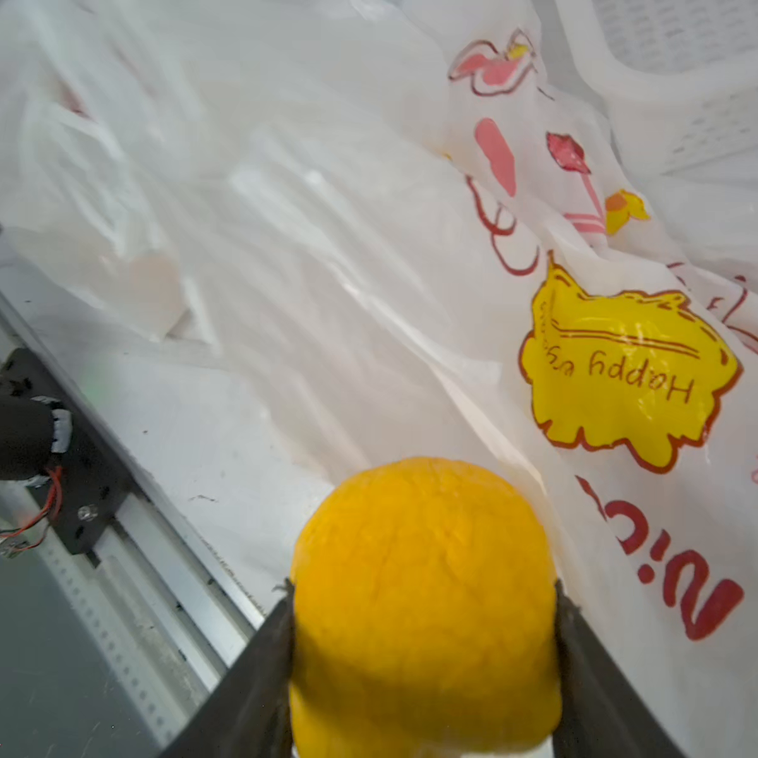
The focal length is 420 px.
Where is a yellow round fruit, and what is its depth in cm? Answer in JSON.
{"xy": [427, 590], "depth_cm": 7.9}
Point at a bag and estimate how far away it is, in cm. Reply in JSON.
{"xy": [621, 367], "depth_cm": 14.7}
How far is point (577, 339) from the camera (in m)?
0.155
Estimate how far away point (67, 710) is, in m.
0.306
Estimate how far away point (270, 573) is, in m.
0.285
